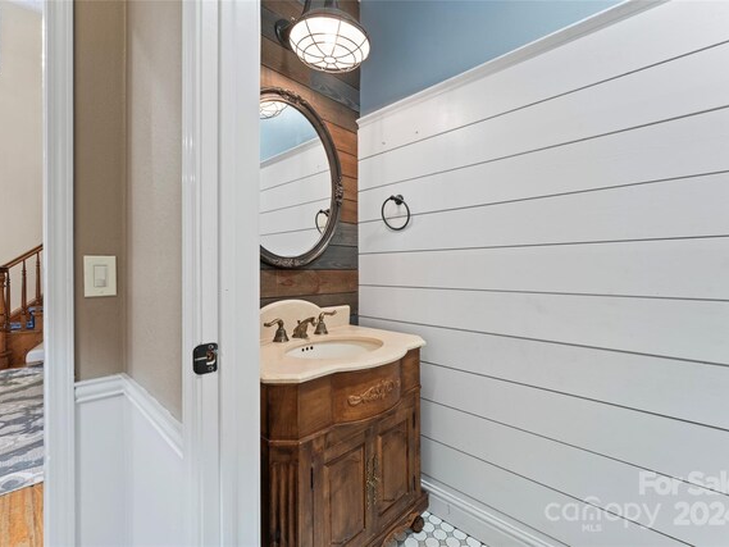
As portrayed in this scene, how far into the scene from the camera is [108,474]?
101cm

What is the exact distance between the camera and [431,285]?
1604mm

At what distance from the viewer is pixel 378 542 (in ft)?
4.19

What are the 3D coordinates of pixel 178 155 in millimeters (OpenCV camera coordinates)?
(-393, -249, 747)

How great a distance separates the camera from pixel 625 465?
1.12 m

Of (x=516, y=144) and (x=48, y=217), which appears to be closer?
(x=48, y=217)

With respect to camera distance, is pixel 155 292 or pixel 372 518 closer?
pixel 155 292

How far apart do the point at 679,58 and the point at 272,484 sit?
170 cm

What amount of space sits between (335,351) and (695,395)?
1.20 meters

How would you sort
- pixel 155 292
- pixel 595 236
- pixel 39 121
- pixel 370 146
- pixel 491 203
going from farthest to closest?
pixel 39 121 → pixel 370 146 → pixel 491 203 → pixel 595 236 → pixel 155 292

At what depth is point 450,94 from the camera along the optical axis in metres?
1.52

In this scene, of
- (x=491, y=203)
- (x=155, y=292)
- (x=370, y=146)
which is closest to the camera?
(x=155, y=292)

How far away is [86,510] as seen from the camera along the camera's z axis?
975mm

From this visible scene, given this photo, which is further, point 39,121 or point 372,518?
point 39,121

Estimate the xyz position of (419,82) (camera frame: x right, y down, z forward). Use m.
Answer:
(0.26, -0.90, 1.68)

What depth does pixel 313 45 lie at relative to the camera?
4.98 feet

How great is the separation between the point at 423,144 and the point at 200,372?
53.4 inches

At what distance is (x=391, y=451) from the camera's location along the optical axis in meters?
1.37

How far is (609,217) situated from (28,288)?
5.49 meters

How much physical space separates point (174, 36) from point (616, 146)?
1.26 meters

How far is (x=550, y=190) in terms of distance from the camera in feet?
4.12

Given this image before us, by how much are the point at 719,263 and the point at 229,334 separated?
1.26 metres

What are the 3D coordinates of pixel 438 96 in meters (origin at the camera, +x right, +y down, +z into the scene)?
(0.33, -0.78, 1.56)
